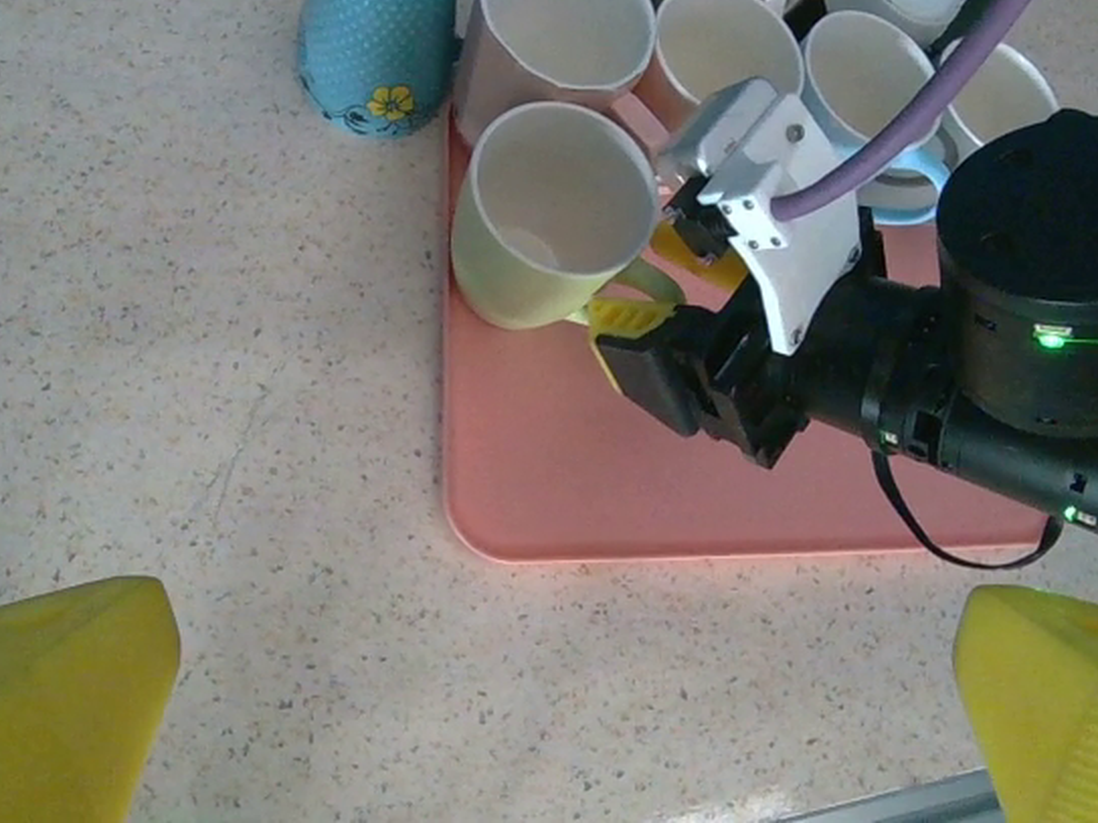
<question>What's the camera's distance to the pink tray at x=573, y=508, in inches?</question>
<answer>roughly 15.5 in</answer>
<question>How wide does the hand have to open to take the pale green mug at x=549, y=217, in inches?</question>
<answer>roughly 4.3 in</answer>
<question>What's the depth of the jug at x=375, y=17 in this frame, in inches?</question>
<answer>roughly 13.8 in</answer>
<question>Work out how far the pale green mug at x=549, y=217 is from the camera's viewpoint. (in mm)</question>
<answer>roughly 357 mm</answer>
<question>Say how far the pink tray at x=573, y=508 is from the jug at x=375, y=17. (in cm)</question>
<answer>roughly 25.0 cm</answer>
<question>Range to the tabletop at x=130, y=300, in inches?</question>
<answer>roughly 14.5 in</answer>
